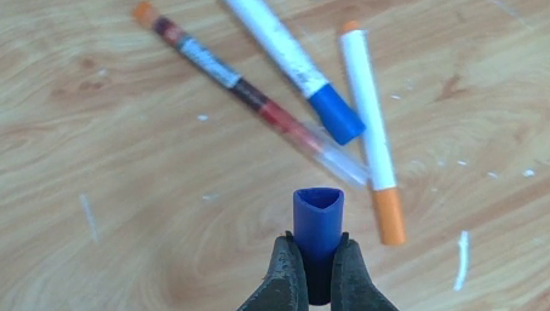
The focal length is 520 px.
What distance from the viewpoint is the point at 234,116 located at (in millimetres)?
271

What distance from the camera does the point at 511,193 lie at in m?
0.298

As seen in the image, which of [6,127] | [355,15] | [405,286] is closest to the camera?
[6,127]

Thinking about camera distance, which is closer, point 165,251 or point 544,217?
point 165,251

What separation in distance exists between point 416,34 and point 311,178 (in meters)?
0.108

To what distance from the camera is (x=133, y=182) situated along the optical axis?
0.254 metres

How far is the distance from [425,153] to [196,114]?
5.00 inches

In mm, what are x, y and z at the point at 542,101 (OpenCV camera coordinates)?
(167, -34, 314)

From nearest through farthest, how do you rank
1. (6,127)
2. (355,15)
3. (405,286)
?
(6,127) → (405,286) → (355,15)

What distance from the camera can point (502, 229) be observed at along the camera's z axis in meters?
0.293

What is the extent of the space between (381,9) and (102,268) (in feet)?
0.663

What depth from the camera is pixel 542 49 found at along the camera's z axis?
0.321 metres

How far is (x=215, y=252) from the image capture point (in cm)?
25.6

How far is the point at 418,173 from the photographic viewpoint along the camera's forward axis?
11.30 inches

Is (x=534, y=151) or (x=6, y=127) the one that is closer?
(x=6, y=127)

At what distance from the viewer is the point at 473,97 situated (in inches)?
11.96

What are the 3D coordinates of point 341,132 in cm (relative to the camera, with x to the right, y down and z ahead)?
(3.4, -1.2, 26.9)

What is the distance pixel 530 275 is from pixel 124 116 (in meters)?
0.241

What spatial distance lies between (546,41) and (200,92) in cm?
22.2

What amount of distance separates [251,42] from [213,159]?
65mm

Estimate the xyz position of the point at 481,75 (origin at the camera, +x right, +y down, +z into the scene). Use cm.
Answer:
(12.5, -4.8, 30.8)

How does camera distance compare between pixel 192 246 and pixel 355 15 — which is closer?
pixel 192 246

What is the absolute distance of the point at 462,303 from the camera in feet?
0.915
